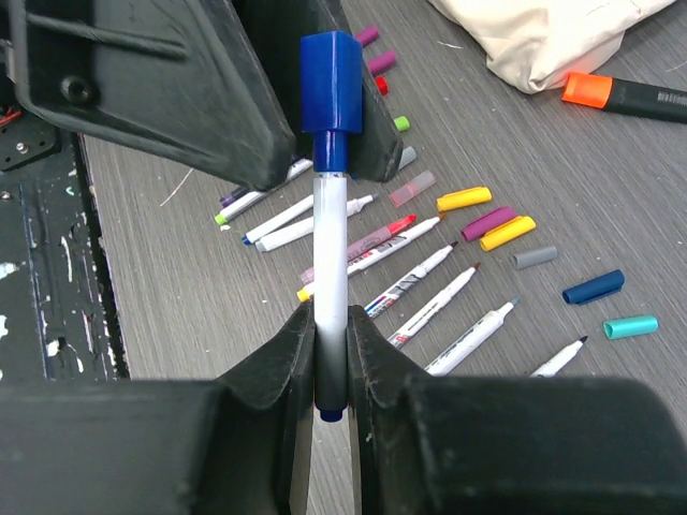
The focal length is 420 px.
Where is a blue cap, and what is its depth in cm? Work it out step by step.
Location: (331, 82)
Opposite edges: (332, 32), (332, 171)
Size in pixels = 171 - 32 = 139 px
Real size: about 3.3 cm
Depth = focal length * real size / size in pixels = 420 * 3.3 / 139 = 10.0 cm
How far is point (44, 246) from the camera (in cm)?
40.2
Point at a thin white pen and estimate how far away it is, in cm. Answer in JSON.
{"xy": [331, 247], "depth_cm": 11.4}
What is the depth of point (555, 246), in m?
0.32
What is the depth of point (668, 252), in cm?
30.7
